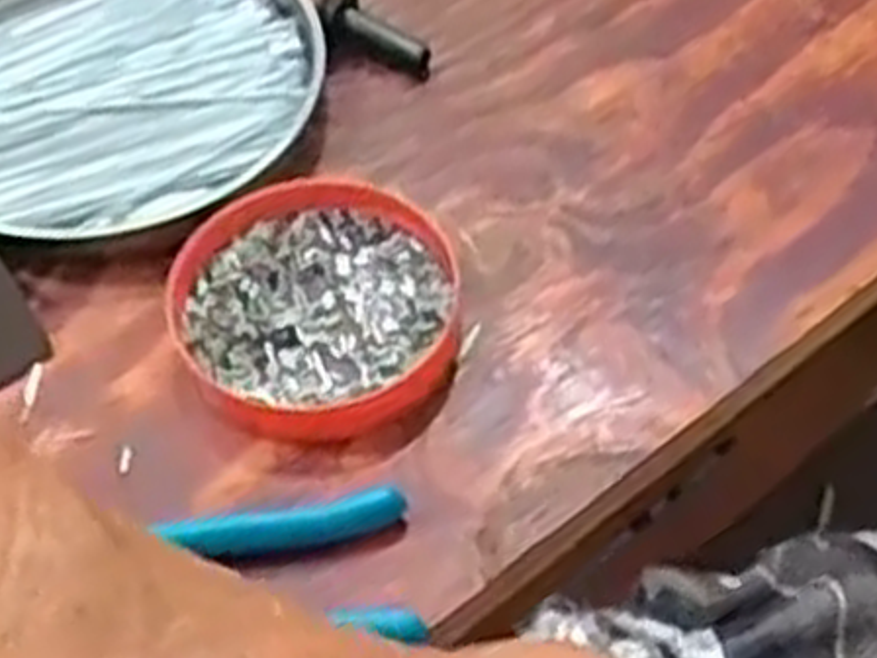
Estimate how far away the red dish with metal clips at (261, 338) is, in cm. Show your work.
Edge pixels: (166, 312), (459, 312)
Actual size: about 8.4 cm
Size in the image = 459 - 166 = 293 px
Focal length: about 1550 px
Depth = focal length * actual size / size in the image = 1550 * 8.4 / 293 = 44.4 cm
